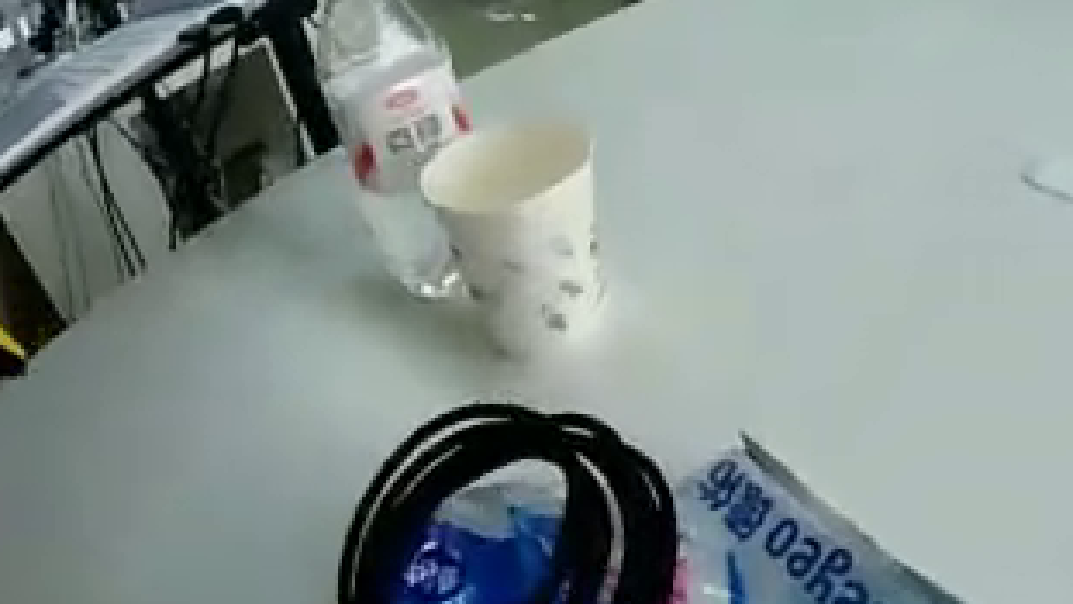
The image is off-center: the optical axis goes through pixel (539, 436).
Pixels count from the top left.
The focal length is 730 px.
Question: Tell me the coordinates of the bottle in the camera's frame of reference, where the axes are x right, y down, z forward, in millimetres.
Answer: (-75, -137, 268)

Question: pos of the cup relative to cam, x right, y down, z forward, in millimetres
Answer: (-14, -58, 253)

